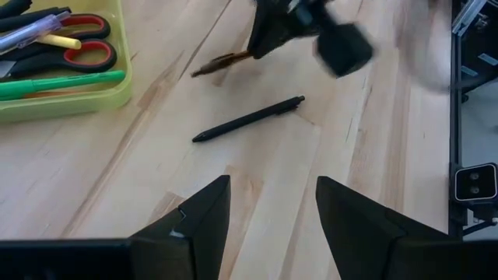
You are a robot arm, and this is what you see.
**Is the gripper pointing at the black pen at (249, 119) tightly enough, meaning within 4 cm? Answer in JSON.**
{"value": true}

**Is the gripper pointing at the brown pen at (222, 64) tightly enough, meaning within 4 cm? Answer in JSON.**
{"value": false}

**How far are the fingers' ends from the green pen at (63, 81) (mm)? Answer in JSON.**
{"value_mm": 231}

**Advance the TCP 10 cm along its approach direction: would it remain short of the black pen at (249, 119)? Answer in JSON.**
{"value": true}

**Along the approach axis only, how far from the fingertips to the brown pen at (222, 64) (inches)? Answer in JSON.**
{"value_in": 9}

